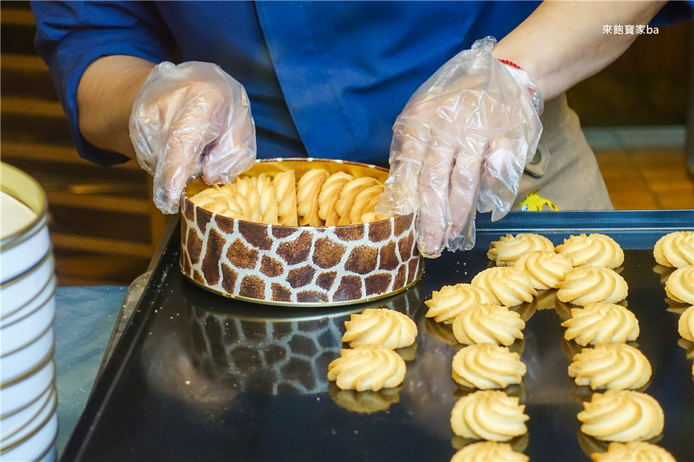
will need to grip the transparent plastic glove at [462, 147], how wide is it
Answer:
Around 101 mm across.
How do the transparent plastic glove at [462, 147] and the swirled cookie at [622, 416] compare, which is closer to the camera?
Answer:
The swirled cookie is closer to the camera.
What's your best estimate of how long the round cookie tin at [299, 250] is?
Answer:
Probably 167 mm.
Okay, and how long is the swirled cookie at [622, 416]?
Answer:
52 mm or so.
